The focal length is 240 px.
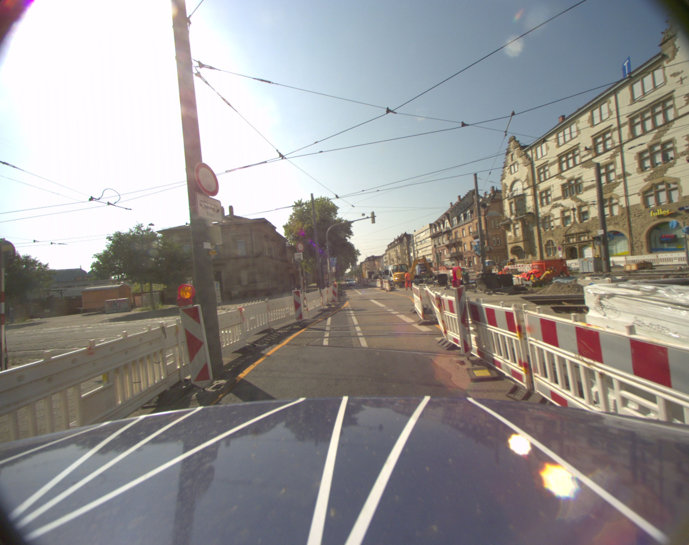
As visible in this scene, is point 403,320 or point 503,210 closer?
point 403,320

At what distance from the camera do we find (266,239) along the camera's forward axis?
34.4 meters

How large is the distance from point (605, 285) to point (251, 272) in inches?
1258

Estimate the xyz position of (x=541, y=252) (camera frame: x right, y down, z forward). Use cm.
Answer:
(2929, -332, 3613)

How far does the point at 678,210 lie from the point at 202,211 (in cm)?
3627

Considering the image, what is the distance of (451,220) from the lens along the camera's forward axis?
63.2 metres

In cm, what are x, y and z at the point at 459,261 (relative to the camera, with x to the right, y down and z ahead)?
(2639, -323, 5611)

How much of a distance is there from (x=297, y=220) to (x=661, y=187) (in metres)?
43.5

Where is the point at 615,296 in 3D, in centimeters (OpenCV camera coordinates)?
(1043, 83, 936)

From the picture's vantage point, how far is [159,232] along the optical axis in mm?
31262

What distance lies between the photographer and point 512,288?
1374 centimetres

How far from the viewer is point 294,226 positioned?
44.2m

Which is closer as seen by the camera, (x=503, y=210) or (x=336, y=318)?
(x=336, y=318)

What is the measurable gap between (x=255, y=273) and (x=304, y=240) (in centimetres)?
1280

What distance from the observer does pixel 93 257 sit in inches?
904

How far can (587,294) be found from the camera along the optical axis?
1008 cm

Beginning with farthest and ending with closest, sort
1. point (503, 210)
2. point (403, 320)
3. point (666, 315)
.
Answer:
point (503, 210) → point (403, 320) → point (666, 315)

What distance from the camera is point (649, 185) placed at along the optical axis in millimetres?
23245

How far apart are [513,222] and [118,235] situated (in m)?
52.4

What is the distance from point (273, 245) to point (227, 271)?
29.8 feet

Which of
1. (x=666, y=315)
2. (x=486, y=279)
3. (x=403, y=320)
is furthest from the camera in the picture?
(x=486, y=279)

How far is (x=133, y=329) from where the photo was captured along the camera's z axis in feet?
42.1

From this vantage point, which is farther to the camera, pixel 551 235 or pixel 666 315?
pixel 551 235
